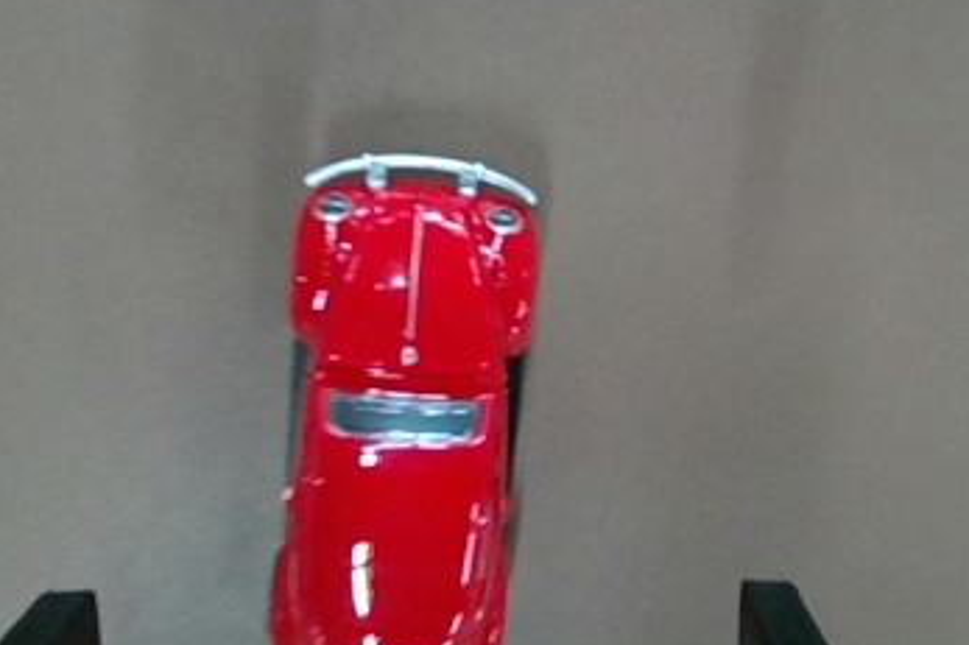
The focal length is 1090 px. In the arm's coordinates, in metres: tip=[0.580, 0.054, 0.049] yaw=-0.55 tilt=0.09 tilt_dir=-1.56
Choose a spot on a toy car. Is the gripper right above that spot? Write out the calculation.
Toy car: pixel (403, 453)
Spot straight below the gripper: (428, 539)
Offset right in the picture ≈ -0.004 m
Offset up in the picture ≈ 0.016 m
Picture right, in the arm's axes = (cos(yaw), sin(yaw)) = (cos(-0.55), sin(-0.55)) = (0.853, -0.523)
Picture up, in the arm's axes = (-sin(yaw), cos(yaw)) = (0.523, 0.853)
Move = offset right × picture right + offset up × picture up = -0.004 × (0.853, -0.523) + 0.016 × (0.523, 0.853) = (0.005, 0.016) m
Goal = tip + move = (0.580, 0.054) + (0.005, 0.016) = (0.585, 0.070) m
Distance to move = √(0.005² + 0.016²) = 0.017 m
Lined up (within 0.02 m)? 0.017 < 0.02, so yes
